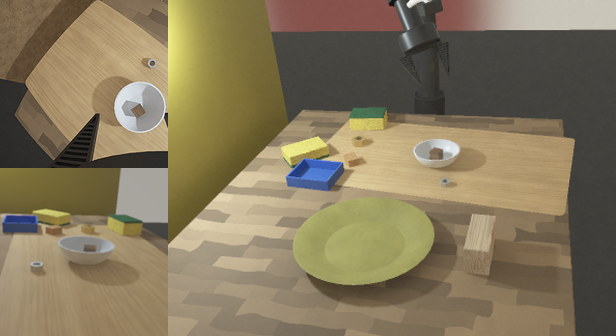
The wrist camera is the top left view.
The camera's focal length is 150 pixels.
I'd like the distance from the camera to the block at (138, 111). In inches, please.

11.2 in.

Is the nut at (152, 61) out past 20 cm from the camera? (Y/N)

Y.

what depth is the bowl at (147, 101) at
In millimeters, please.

300 mm.

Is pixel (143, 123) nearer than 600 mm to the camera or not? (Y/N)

Y.

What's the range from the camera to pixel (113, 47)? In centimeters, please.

34.8 cm.

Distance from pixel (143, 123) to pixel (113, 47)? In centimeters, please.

19.0 cm.

